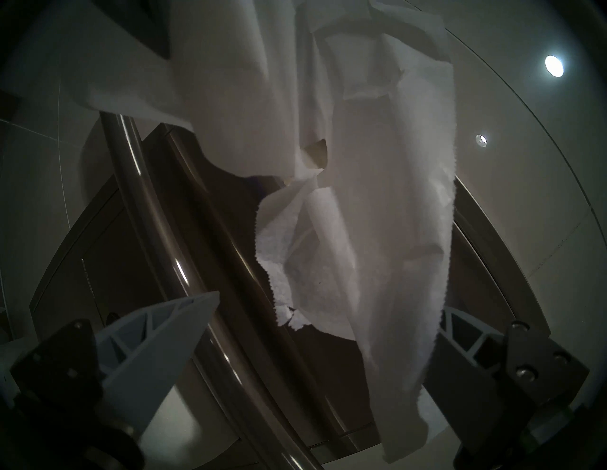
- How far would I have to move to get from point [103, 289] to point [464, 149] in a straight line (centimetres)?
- 46.3 cm
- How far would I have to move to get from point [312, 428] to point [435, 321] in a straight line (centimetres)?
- 20.8 cm
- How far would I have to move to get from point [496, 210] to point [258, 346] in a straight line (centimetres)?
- 25.7 cm
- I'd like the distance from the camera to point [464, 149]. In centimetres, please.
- 19.2 cm
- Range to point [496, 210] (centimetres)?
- 18.1 cm
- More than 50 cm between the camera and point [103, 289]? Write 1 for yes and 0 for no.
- 0
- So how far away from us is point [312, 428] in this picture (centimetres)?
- 20.0 cm
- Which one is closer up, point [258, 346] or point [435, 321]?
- point [435, 321]
